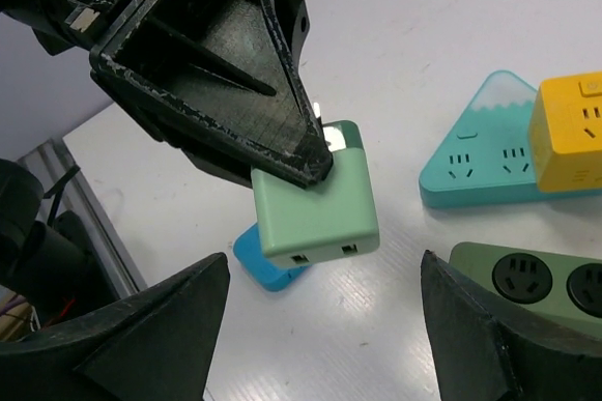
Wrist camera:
**Would a gripper nudging the yellow cube seen at (597, 127) straight to the image's vertical midline push it left or right?**
left

**If the image were cropped to keep only x < width / 2, would the yellow cube seen at (597, 127) be cut out?**
yes

